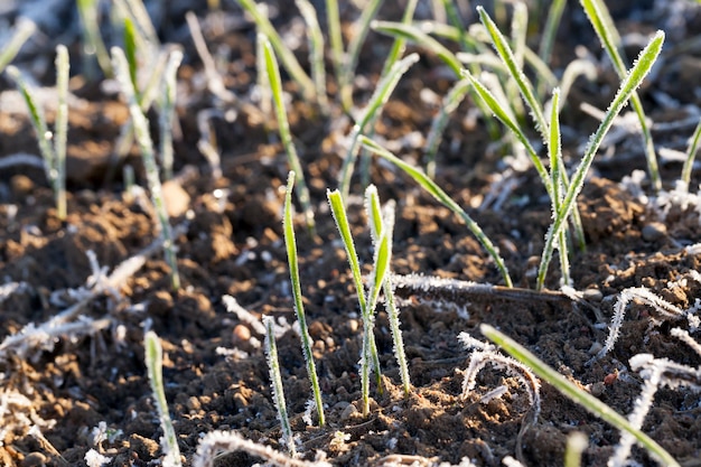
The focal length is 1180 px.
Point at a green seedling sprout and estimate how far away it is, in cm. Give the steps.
Location: (595, 143)
Edges: (536, 287), (657, 31)
Apparent span = √((657 - 536)² + (287 - 31)²) = 283 px
Real span ≈ 8.8 cm
Distance from the camera = focal length × real span / apparent span = 1180 × 8.8 / 283 = 36.7 cm
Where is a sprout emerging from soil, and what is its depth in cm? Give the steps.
Location: (298, 296)
Edges: (291, 170), (320, 426)
Apparent span = √((320 - 291)² + (426 - 170)²) = 258 px
Real span ≈ 7.8 cm
Distance from the camera = focal length × real span / apparent span = 1180 × 7.8 / 258 = 35.7 cm
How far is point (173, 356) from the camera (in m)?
0.44
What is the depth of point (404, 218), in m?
0.48
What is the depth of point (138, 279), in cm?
48.0
